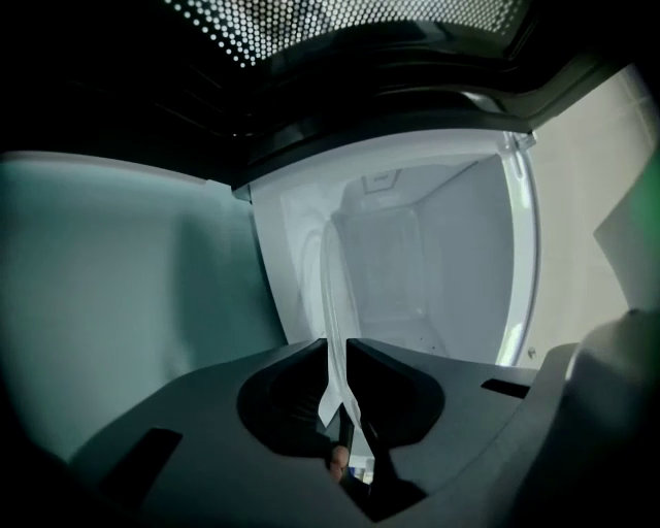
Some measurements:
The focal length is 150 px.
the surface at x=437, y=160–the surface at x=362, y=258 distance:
293 mm
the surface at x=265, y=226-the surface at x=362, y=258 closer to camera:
the surface at x=265, y=226
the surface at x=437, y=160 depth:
90 mm
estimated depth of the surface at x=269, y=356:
70 mm
